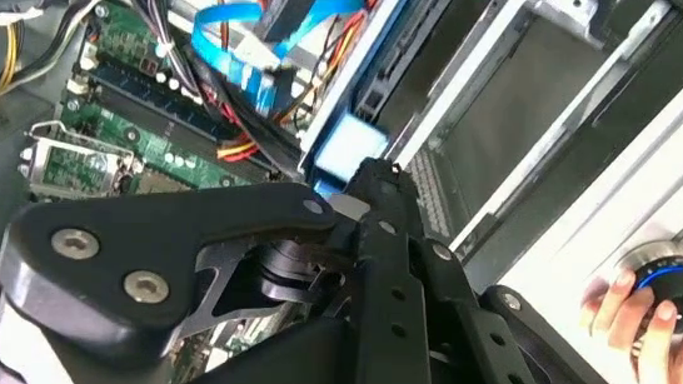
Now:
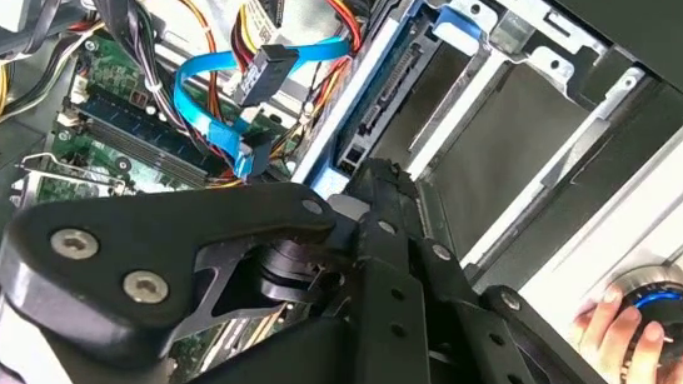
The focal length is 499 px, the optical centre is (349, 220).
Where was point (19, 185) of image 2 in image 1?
[27, 155]
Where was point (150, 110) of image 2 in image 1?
[160, 78]
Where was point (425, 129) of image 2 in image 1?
[444, 74]
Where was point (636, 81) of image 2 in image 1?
[660, 17]
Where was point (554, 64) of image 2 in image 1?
[577, 2]
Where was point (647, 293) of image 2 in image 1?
[657, 268]
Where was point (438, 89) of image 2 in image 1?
[458, 31]
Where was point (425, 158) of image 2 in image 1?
[444, 104]
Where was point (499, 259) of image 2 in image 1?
[519, 207]
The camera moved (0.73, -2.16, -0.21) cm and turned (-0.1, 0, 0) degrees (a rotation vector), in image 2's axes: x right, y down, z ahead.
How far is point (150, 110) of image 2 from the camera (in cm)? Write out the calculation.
In image 1: (160, 78)
Lens distortion: small
With the camera's turn undone = (160, 78) rotated by (0.1, 0, 0) degrees = (160, 77)
Disparity in y = 77 - 110 = -33 px
Pixels from centre = 77 - 220 = -143 px
Depth = (focal length * move down - pixels from centre * move ahead) / disparity = (499 * (-2.16) - (-143) * (-0.21)) / (-33) = (-1077.84 - 30.03) / (-33) = -1107.87 / (-33) = 33.6 cm
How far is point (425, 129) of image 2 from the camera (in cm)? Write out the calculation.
In image 1: (444, 74)
Lens distortion: small
With the camera's turn undone = (444, 74) rotated by (0.1, 0, 0) degrees = (444, 73)
Disparity in y = 73 - 129 = -56 px
Pixels from centre = 73 - 220 = -147 px
Depth = (focal length * move down - pixels from centre * move ahead) / disparity = (499 * (-2.16) - (-147) * (-0.21)) / (-56) = (-1077.84 - 30.87) / (-56) = -1108.71 / (-56) = 19.8 cm
